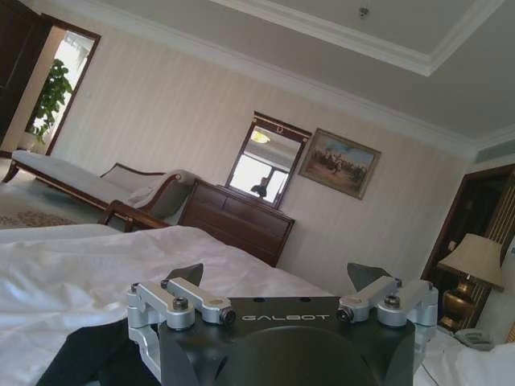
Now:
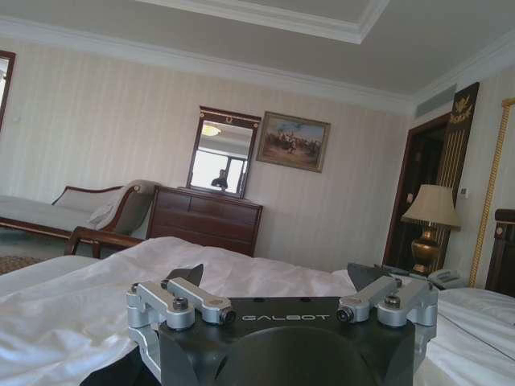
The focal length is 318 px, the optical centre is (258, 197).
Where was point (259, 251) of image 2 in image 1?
[282, 264]
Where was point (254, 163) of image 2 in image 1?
[295, 177]
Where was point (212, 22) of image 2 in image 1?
[282, 32]
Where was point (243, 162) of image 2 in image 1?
[285, 175]
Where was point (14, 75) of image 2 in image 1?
[95, 55]
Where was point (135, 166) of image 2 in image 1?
[182, 157]
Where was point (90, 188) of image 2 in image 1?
[136, 169]
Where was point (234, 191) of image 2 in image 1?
[271, 201]
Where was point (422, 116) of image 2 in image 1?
[481, 162]
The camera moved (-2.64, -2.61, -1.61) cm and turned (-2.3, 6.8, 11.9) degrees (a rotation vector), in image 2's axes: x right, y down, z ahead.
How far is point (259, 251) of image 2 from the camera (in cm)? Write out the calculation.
Match in image 1: (282, 264)
Lens distortion: small
Without the rotation = (282, 264) rotated by (2.3, -6.8, -11.9) degrees = (256, 248)
Parallax in x = 256 - 259 = -3 px, too small to triangulate
Depth by eye ≈ 375.1 cm
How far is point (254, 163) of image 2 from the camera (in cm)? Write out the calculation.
Match in image 1: (295, 177)
Lens distortion: small
Without the rotation = (295, 177) rotated by (2.3, -6.8, -11.9) degrees = (251, 161)
Parallax in x = 251 - 254 = -3 px, too small to triangulate
Depth by eye ≈ 375.3 cm
